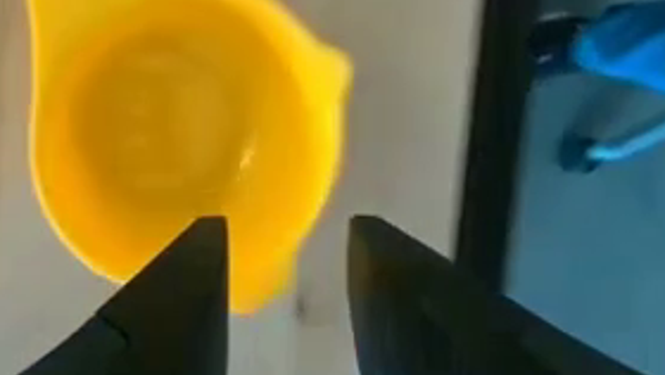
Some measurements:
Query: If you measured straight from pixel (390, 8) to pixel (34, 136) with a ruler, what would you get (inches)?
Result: about 4.6 inches
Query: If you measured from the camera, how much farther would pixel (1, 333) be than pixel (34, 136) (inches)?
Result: about 1.7 inches
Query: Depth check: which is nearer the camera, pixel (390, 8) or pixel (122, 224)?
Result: pixel (122, 224)
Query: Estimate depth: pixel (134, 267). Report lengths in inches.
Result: about 6.7 inches
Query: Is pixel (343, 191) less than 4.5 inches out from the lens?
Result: no
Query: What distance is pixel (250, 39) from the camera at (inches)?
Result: about 7.0 inches
